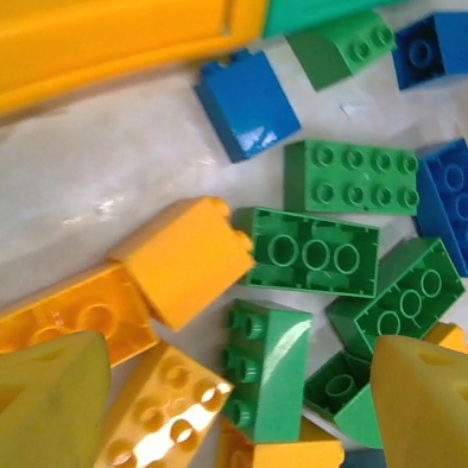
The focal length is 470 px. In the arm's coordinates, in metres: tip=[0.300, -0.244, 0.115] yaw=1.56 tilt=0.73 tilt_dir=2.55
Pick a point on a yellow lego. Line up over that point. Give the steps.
Yellow lego: pixel (188, 254)
Spot straight below the gripper: (143, 311)
Error right in the image ≈ 0.013 m
Error up in the image ≈ 0.020 m
Image right, in the arm's axes = (cos(yaw), sin(yaw)) = (cos(1.56), sin(1.56)) = (0.011, 1.000)
Image up, in the arm's axes = (-sin(yaw), cos(yaw)) = (-1.000, 0.011)
Move = error right · image right + error up · image up = 0.013 · (0.011, 1.000) + 0.020 · (-1.000, 0.011) = (-0.020, 0.013) m
Target = tip + move = (0.300, -0.244) + (-0.020, 0.013) = (0.280, -0.231) m
Distance to move = √((-0.020)² + 0.013²) = 0.024 m
Lined up to begin with (within 0.02 m)? 0.024 ≥ 0.02, so no
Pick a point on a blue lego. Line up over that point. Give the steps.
Blue lego: pixel (251, 114)
Spot straight below the gripper: (143, 311)
Error right in the image ≈ 0.044 m
Error up in the image ≈ 0.077 m
Image right, in the arm's axes = (cos(yaw), sin(yaw)) = (cos(1.56), sin(1.56)) = (0.011, 1.000)
Image up, in the arm's axes = (-sin(yaw), cos(yaw)) = (-1.000, 0.011)
Move = error right · image right + error up · image up = 0.044 · (0.011, 1.000) + 0.077 · (-1.000, 0.011) = (-0.077, 0.045) m
Target = tip + move = (0.300, -0.244) + (-0.077, 0.045) = (0.223, -0.199) m
Distance to move = √((-0.077)² + 0.045²) = 0.089 m
Lined up to begin with (within 0.02 m)? 0.089 ≥ 0.02, so no
